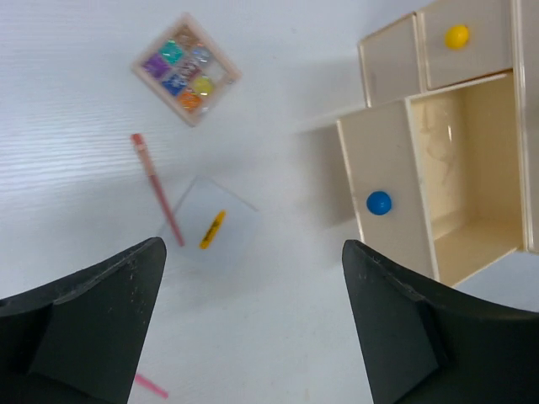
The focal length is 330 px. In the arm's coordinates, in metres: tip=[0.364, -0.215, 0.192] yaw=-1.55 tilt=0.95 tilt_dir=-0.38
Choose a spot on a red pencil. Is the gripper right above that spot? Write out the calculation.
Red pencil: at (157, 193)
Where the gripper would land: (170, 220)
Error right in the picture ≈ -0.010 m
Error up in the picture ≈ 0.024 m
Picture right, in the arm's axes = (cos(yaw), sin(yaw)) = (cos(-1.55), sin(-1.55)) = (0.021, -1.000)
Picture up, in the arm's axes = (-sin(yaw), cos(yaw)) = (1.000, 0.021)
Move = error right × picture right + error up × picture up = -0.010 × (0.021, -1.000) + 0.024 × (1.000, 0.021) = (0.024, 0.011) m
New position = tip + move = (0.364, -0.215) + (0.024, 0.011) = (0.388, -0.204) m
Distance to move = √(0.024² + 0.011²) = 0.026 m
Lined up (within 0.02 m)? 0.026 ≥ 0.02, so no
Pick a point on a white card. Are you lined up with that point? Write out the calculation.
White card: at (210, 220)
Where the gripper would land: (170, 220)
Error right in the picture ≈ 0.037 m
Error up in the picture ≈ -0.001 m
Picture right, in the arm's axes = (cos(yaw), sin(yaw)) = (cos(-1.55), sin(-1.55)) = (0.021, -1.000)
Picture up, in the arm's axes = (-sin(yaw), cos(yaw)) = (1.000, 0.021)
Move = error right × picture right + error up × picture up = 0.037 × (0.021, -1.000) + (-0.001) × (1.000, 0.021) = (0.000, -0.037) m
New position = tip + move = (0.364, -0.215) + (0.000, -0.037) = (0.364, -0.252) m
Distance to move = √(0.000² + (-0.037)²) = 0.037 m
Lined up (within 0.02 m)? 0.037 ≥ 0.02, so no
